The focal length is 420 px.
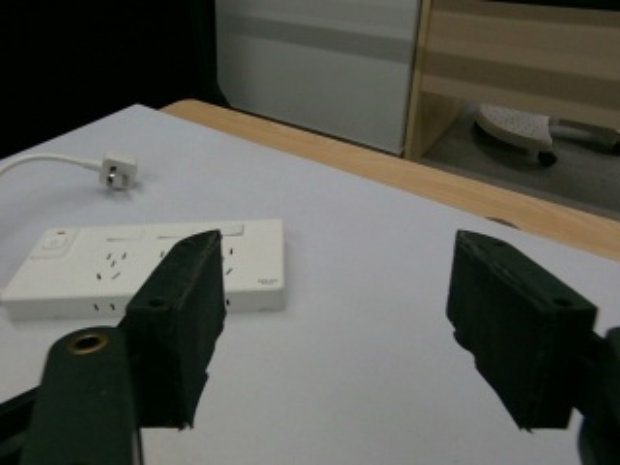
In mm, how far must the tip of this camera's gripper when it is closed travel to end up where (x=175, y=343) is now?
54

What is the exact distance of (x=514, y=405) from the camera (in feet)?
0.253

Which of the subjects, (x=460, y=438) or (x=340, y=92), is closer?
(x=460, y=438)

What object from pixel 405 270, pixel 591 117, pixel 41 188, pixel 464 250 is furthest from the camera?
pixel 591 117

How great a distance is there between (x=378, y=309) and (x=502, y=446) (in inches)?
4.67

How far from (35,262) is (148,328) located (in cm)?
33.4

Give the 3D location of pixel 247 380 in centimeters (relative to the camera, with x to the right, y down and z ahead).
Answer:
(-4.2, 9.8, 27.7)

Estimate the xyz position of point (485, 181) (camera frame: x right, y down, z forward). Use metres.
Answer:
(0.657, -0.193, 1.595)

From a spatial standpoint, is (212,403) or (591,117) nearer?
(212,403)

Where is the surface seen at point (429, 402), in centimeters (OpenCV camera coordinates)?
(7.4, 10.6, 26.4)

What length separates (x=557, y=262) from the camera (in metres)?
0.360

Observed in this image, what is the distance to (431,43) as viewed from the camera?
1.360 meters

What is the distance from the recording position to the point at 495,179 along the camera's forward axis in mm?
1603

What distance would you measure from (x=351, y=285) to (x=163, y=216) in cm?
20.7

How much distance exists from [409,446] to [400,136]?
1.447m

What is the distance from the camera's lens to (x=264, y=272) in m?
0.321

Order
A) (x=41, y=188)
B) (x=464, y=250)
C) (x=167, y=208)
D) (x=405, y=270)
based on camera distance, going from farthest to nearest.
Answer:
(x=41, y=188)
(x=167, y=208)
(x=405, y=270)
(x=464, y=250)

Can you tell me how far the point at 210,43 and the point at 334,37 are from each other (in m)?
0.440

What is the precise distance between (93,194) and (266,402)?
12.69 inches

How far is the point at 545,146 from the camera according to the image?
1643mm

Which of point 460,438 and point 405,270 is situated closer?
point 460,438

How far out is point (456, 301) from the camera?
97 mm

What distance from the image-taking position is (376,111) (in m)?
1.572

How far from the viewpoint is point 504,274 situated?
0.081m

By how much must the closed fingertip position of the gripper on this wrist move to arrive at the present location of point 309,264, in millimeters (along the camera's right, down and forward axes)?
(-7, 21, 252)

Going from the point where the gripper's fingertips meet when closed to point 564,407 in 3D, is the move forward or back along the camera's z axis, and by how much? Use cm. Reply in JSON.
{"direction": "back", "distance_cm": 4.0}

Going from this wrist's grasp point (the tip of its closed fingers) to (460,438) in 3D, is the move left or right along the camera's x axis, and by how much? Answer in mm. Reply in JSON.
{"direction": "right", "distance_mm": 81}
